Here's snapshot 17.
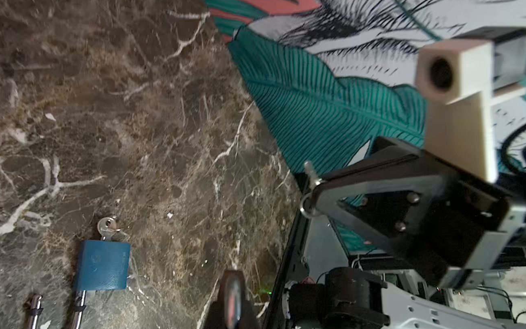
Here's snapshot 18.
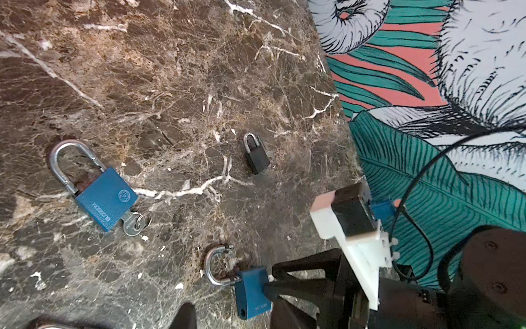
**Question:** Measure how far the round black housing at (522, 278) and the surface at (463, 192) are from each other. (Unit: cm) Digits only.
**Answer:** 48.5

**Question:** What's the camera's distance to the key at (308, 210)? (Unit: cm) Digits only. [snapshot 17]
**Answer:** 19.8

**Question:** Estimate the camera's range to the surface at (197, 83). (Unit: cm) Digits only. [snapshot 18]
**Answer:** 32.1

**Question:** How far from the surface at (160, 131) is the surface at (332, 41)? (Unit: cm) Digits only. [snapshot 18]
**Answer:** 55.8

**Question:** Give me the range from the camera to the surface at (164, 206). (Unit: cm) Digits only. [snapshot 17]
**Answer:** 31.3

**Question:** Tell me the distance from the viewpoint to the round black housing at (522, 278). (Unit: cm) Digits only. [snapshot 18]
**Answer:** 18.3

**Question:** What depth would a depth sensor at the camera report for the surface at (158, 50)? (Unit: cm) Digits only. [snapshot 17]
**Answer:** 36.0

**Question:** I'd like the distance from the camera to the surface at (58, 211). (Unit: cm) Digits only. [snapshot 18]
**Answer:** 18.8

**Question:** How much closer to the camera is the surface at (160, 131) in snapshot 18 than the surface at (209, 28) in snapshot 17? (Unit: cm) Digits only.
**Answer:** 21.4

